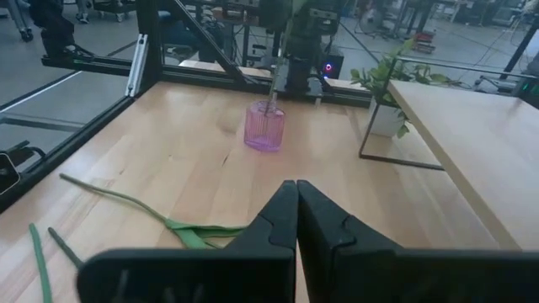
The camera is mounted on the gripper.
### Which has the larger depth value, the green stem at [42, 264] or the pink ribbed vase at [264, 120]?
The pink ribbed vase.

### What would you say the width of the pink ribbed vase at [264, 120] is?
0.067 m.

